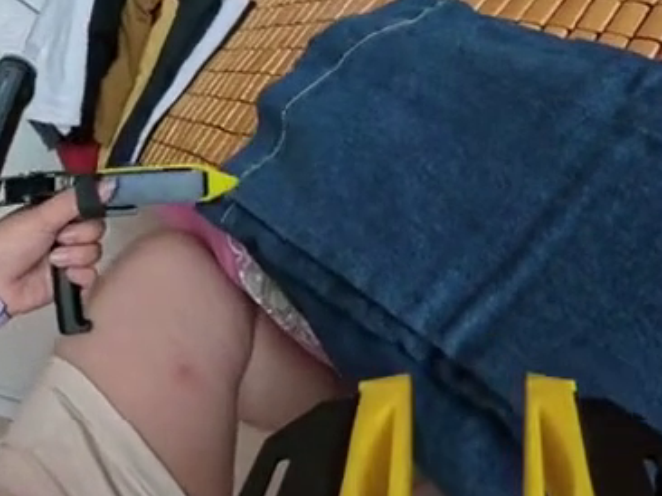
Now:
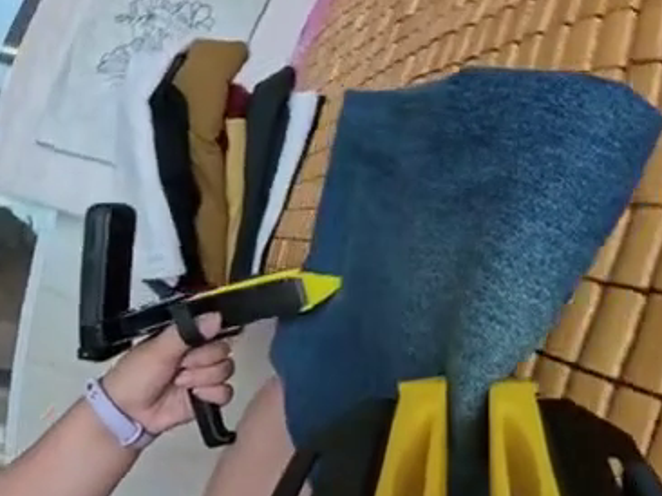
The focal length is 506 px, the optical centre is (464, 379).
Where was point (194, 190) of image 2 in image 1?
[113, 50]
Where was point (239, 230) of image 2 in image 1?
[139, 99]
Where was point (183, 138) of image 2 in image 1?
out of view
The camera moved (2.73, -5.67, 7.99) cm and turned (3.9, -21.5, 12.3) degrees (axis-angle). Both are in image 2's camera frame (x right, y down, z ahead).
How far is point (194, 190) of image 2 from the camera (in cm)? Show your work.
Match in image 1: (113, 50)
Lens distortion: too large to triangulate
Estimated depth ≈ 53.3 cm
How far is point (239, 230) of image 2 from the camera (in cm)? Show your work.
Match in image 1: (139, 99)
Lens distortion: too large to triangulate
Estimated depth ≈ 59.5 cm
